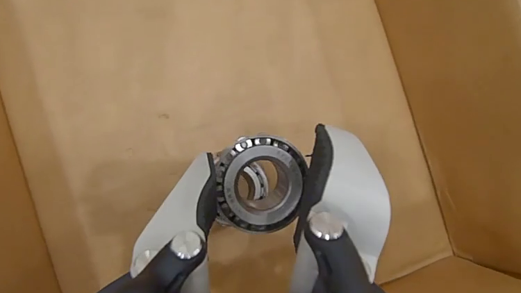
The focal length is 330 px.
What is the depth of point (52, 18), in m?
0.163
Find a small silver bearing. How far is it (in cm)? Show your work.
Pixel: (260, 174)
Opposite edges: (261, 135), (261, 232)
Span in pixels = 232 - 135 = 97 px
Actual span ≈ 3.7 cm
Distance from the camera = focal length × actual span / span in pixels = 330 × 3.7 / 97 = 12.6 cm
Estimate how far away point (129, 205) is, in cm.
16.4
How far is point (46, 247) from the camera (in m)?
0.161
